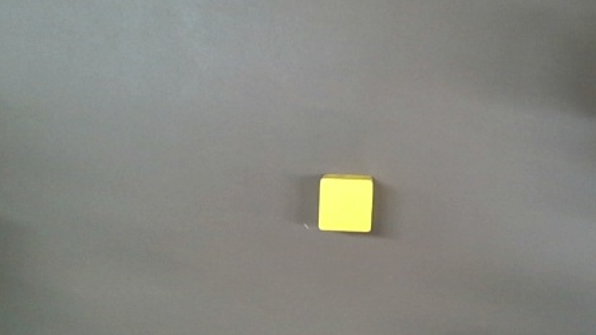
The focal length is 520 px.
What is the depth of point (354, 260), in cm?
53.8
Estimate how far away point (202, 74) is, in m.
0.537
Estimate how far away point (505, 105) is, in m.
0.516
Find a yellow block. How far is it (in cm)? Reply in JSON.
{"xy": [346, 200], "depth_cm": 48.9}
